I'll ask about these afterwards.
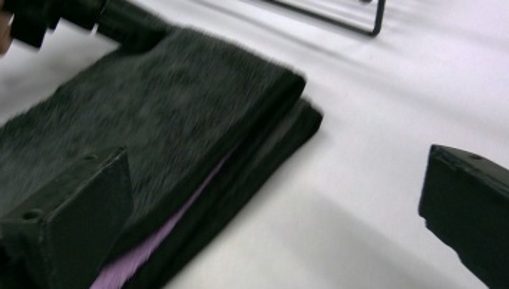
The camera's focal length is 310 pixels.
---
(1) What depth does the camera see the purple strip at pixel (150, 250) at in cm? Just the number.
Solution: 13.3
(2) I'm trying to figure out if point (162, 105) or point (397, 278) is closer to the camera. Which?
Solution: point (397, 278)
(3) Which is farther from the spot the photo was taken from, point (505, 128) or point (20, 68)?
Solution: point (20, 68)
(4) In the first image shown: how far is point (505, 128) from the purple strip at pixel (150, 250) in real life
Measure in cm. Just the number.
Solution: 17.4
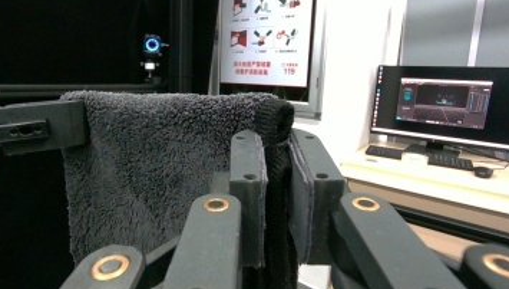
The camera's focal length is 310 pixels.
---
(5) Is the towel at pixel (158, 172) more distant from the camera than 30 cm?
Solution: no
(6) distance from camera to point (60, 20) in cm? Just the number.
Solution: 110.1
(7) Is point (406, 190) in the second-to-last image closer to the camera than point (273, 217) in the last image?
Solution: no
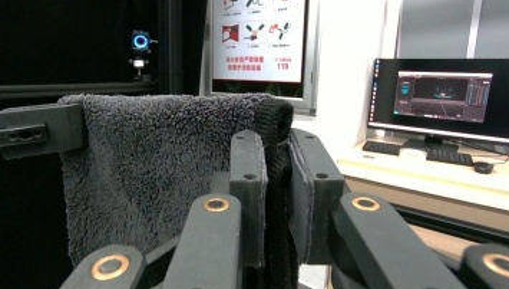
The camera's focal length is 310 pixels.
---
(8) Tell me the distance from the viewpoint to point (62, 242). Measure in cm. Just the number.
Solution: 137.3
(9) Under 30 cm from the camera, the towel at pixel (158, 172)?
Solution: yes
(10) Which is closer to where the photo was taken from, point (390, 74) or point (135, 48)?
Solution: point (135, 48)
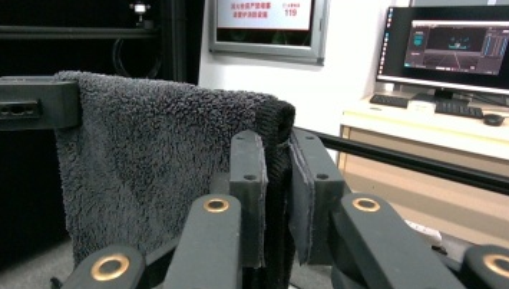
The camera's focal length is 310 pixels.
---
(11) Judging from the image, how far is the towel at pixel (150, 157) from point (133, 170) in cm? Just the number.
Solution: 2.0
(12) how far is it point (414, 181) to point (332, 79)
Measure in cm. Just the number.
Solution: 52.4
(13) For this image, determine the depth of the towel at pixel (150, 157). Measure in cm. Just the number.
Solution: 14.3
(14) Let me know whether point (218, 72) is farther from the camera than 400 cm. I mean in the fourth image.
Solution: no
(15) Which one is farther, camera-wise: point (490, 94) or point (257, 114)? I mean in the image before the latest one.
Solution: point (490, 94)
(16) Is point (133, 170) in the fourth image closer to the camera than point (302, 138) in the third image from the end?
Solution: no
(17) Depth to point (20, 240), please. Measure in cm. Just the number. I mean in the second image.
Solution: 123.3
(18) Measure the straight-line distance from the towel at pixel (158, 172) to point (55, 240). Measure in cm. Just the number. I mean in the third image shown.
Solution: 151.0
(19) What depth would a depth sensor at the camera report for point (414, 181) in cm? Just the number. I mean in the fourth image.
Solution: 125.4
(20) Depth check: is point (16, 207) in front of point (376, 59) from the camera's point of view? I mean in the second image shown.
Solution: yes
